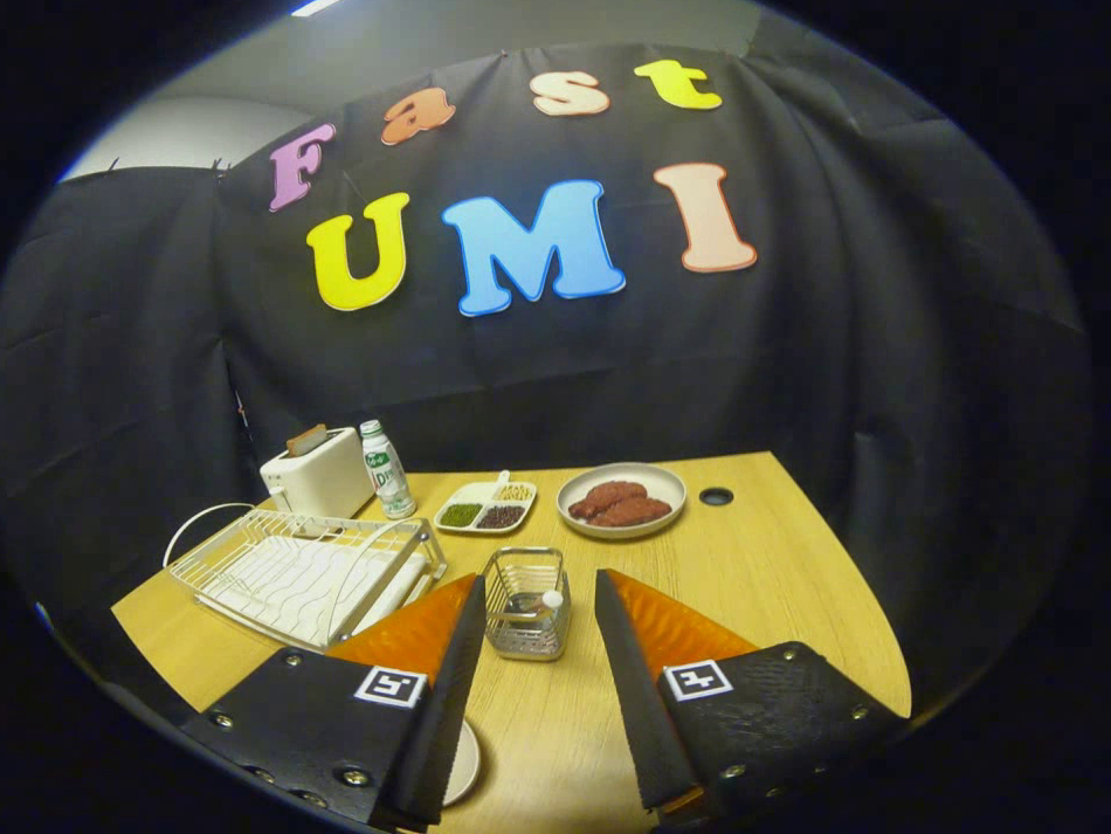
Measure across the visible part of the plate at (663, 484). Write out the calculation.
Real span ≈ 20.1 cm
Edge pixels: (557, 500), (684, 500)
Apparent span = 684 - 557 = 127 px
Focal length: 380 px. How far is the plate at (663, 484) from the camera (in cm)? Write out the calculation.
Distance from the camera = focal length × real span / apparent span = 380 × 20.1 / 127 = 60.1 cm
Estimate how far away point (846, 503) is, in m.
0.668
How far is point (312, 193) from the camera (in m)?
0.687
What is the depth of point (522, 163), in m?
0.637
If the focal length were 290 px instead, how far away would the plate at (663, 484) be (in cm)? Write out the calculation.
Distance from the camera = focal length × real span / apparent span = 290 × 20.1 / 127 = 45.9 cm
